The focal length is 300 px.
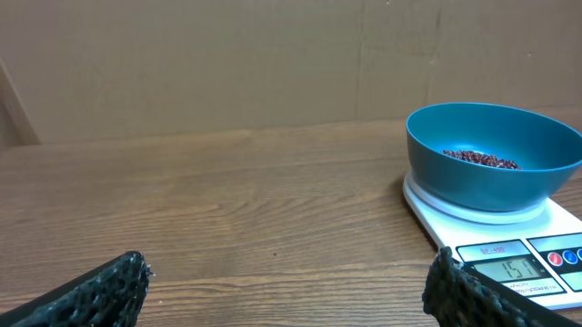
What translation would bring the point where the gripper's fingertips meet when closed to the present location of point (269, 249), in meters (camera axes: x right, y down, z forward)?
(-0.024, 0.060, 0.230)

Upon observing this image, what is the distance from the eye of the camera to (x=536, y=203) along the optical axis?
0.942ft

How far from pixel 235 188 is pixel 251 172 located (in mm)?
46

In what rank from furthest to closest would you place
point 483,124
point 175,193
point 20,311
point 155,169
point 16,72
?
point 16,72 > point 155,169 > point 175,193 > point 483,124 > point 20,311

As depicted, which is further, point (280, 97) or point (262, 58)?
point (280, 97)

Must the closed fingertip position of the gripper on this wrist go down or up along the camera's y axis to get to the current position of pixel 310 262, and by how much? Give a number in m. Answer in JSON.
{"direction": "down", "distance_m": 0.069}

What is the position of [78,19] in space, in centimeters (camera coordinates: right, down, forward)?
(-36.4, -24.7, 49.7)

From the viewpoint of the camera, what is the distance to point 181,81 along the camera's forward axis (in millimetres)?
559

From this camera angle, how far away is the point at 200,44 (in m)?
0.530

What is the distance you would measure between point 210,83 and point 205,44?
0.226 feet

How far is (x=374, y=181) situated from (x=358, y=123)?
20.7 centimetres

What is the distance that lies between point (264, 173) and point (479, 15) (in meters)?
0.490

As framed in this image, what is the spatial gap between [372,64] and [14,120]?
71.1cm

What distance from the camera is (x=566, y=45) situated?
0.573 meters

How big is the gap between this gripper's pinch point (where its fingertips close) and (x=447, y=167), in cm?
24.2

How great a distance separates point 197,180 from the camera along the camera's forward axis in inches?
17.86

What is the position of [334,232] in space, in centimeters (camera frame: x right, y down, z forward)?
(4.8, 7.9, 34.0)

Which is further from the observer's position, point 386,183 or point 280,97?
point 280,97

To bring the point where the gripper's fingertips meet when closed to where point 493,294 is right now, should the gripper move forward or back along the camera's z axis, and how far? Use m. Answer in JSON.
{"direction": "back", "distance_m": 0.028}

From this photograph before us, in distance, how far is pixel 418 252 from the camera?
30.8 cm

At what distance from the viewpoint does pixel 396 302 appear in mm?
262

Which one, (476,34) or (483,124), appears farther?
(476,34)

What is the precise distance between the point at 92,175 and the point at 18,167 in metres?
0.165

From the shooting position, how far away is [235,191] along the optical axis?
42.4 centimetres

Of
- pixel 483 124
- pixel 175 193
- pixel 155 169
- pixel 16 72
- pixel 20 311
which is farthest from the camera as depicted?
pixel 16 72

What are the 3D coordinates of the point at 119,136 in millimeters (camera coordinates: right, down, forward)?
(-357, -57, 606)

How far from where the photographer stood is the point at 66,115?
57.9 cm
